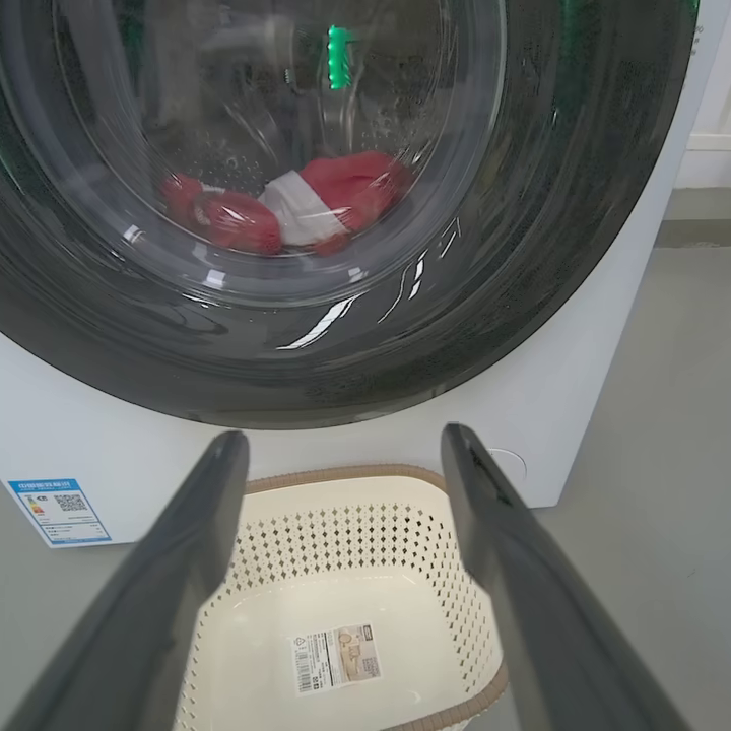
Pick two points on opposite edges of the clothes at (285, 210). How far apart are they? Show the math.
Actual size ≈ 18.7 cm
Opposite edges: (181, 223), (400, 196)
Apparent size = √((400 - 181)² + (223 - 196)²) = 221 px
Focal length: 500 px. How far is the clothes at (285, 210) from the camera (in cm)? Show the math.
Distance from the camera = focal length · actual size / apparent size = 500 · 18.7 / 221 = 42.3 cm
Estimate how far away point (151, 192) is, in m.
0.411
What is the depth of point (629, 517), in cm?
57.8
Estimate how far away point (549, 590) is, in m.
0.066
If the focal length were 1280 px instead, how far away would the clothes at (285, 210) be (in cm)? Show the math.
Distance from the camera = focal length · actual size / apparent size = 1280 · 18.7 / 221 = 108.3 cm
